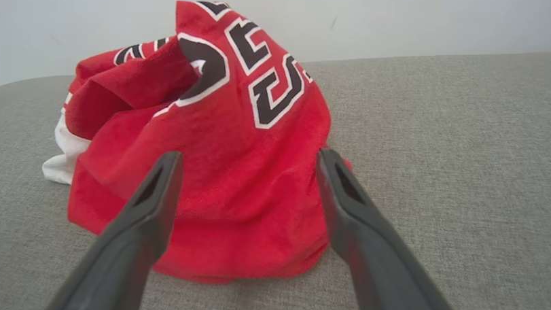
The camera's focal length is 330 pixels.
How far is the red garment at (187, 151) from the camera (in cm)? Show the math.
Physical size ~ 13.6 cm
Opposite edges: (184, 278), (191, 1)
Size in pixels = sqrt((191 - 184)**2 + (278 - 1)**2) = 277 px
Depth = focal length * physical size / size in pixels = 330 * 13.6 / 277 = 16.2 cm
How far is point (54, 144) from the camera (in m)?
0.308
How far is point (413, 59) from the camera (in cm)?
36.0
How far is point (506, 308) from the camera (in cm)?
14.0
